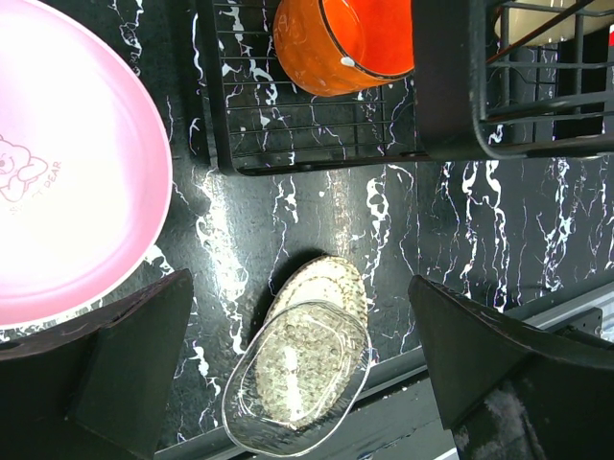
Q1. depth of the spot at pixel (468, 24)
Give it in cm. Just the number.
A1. 7.5

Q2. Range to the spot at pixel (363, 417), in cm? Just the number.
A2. 41.0

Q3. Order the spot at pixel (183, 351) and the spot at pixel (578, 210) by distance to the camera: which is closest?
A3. spot at pixel (183, 351)

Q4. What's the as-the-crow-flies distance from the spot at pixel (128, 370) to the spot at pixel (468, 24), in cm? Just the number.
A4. 11.1

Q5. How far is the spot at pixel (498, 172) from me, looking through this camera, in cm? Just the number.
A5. 44.5

